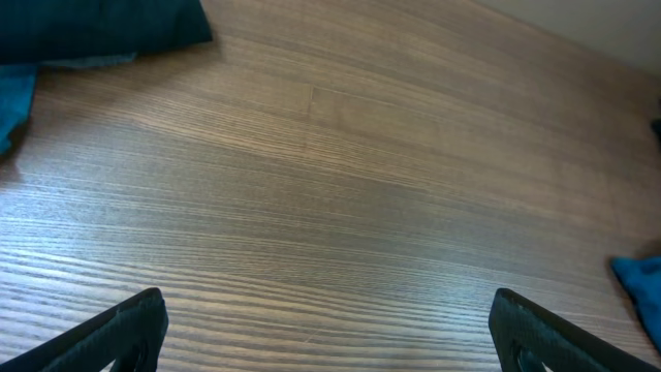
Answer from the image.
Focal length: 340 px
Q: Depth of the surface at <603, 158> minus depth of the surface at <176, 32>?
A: 9.1 inches
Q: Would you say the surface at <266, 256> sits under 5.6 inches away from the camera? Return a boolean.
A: False
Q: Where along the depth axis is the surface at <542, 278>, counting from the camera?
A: 15.7 inches
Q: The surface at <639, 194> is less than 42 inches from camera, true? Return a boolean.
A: True
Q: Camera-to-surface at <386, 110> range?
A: 16.2 inches
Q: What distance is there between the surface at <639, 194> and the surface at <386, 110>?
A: 18.0 inches
